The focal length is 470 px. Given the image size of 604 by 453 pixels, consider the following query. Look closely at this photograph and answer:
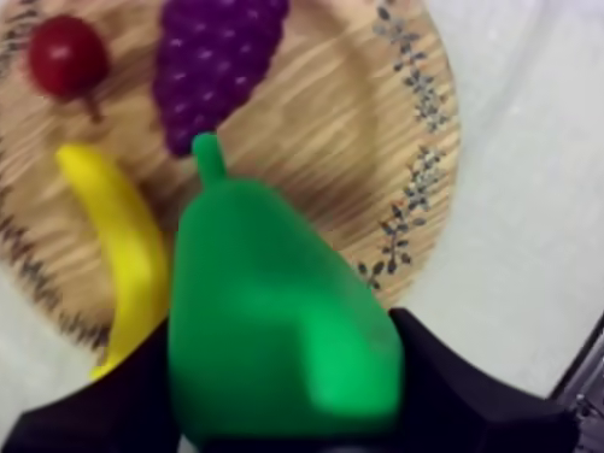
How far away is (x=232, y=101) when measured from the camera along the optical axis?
24.2 centimetres

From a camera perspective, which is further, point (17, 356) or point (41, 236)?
point (17, 356)

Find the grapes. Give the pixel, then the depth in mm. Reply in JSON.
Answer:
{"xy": [212, 68], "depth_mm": 224}

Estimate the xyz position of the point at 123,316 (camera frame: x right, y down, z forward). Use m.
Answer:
(-0.104, 0.053, 0.257)

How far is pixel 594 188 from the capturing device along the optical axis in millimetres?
293

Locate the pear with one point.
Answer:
(274, 327)

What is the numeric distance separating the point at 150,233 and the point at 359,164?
0.427 feet

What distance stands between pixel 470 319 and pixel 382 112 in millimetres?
153

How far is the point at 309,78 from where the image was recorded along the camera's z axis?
273 millimetres

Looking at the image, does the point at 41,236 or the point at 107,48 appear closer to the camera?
the point at 107,48

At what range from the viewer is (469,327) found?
12.05 inches

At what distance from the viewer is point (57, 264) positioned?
28.3cm

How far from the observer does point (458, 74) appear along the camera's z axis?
276 millimetres

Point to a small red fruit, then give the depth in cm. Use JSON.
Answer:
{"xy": [66, 57], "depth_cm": 22.5}

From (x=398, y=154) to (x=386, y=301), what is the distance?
0.09m

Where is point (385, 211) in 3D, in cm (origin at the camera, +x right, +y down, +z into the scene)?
(5.1, -0.9, 28.2)

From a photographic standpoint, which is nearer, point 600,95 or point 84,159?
point 84,159

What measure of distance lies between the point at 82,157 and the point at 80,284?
0.296 ft

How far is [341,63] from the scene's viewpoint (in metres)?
0.27

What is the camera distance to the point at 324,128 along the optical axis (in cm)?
27.8
